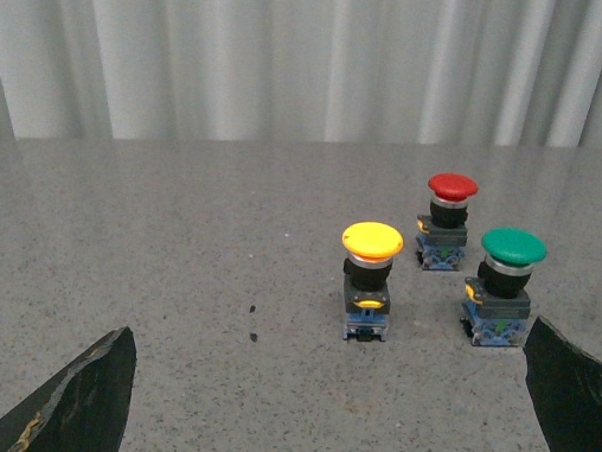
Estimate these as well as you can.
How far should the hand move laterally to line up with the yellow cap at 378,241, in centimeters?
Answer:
Right by 5.3cm.
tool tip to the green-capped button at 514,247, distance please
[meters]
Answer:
Approx. 0.234m.
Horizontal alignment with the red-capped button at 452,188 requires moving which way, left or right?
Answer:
Right.
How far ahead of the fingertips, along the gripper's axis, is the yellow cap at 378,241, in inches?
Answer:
Approx. 6.9in.
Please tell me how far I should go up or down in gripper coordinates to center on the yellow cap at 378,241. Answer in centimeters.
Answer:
Down by 7.8cm.
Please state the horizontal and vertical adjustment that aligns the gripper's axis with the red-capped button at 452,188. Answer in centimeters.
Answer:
Right by 12.5cm; down by 7.9cm.
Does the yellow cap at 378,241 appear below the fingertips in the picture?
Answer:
No.
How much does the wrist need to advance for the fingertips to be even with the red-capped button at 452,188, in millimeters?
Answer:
Approx. 258mm.
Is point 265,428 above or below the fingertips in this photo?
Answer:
Below.
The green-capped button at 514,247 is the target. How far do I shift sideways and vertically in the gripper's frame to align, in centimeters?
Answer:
Right by 13.7cm; down by 8.0cm.
